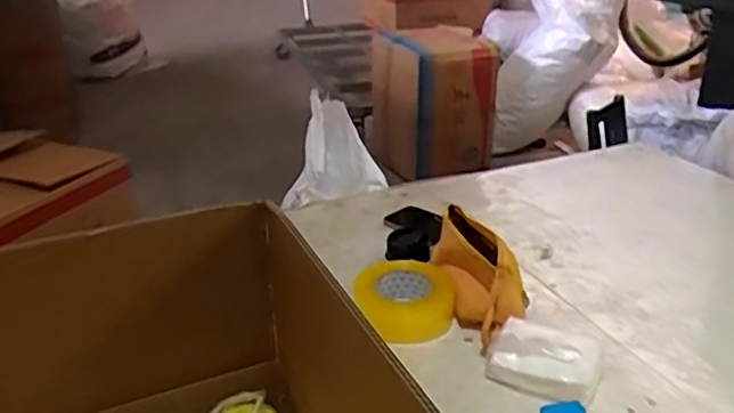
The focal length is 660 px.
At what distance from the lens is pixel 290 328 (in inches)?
30.05

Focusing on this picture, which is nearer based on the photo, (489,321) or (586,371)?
(586,371)

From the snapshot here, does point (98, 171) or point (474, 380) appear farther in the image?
point (98, 171)

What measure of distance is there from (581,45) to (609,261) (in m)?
1.759

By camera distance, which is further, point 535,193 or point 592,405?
point 535,193

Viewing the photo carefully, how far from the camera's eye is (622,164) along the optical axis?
4.606ft

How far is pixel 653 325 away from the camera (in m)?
0.864

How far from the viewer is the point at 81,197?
57.25 inches

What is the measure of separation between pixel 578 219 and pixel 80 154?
3.133 feet

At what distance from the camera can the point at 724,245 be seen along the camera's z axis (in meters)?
1.054

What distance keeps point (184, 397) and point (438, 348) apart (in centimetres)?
31.6

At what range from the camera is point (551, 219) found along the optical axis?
1184 millimetres

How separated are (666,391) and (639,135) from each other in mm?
1785

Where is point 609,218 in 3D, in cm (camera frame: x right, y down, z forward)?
(43.0, 2.1, 117.5)

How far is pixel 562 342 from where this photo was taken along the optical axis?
772 mm

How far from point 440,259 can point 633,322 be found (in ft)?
0.878

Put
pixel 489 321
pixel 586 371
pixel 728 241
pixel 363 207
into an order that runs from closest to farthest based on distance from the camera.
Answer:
pixel 586 371 < pixel 489 321 < pixel 728 241 < pixel 363 207

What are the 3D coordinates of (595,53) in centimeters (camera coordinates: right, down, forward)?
(89.7, -60.2, 260.1)

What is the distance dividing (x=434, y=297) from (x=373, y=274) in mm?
92

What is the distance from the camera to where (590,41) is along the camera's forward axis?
255.8 cm

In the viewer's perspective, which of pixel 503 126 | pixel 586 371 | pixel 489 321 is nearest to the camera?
pixel 586 371

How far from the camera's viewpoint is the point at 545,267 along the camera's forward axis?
1020 millimetres

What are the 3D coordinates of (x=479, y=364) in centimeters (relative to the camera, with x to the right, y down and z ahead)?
(13.8, 19.4, 81.5)
